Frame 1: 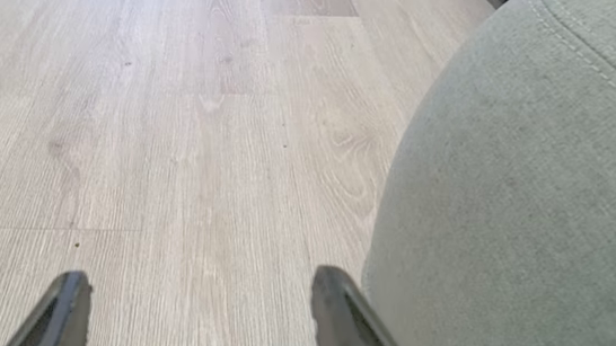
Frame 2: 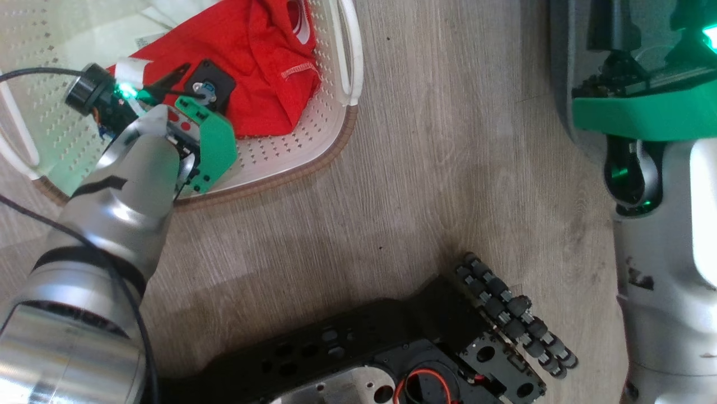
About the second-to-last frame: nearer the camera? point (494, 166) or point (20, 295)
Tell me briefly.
The closer one is point (494, 166).
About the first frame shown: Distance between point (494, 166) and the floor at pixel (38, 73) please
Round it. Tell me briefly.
About 79 cm.
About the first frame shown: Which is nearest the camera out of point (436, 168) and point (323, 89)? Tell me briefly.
Point (436, 168) is in front.
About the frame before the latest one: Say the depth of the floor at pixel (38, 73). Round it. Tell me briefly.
About 86 cm.
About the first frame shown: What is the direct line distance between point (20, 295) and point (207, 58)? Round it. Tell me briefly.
approx 56 cm
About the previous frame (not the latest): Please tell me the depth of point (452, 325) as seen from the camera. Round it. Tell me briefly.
Roughly 29 cm.
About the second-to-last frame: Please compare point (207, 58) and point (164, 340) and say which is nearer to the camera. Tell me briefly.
Point (164, 340) is in front.
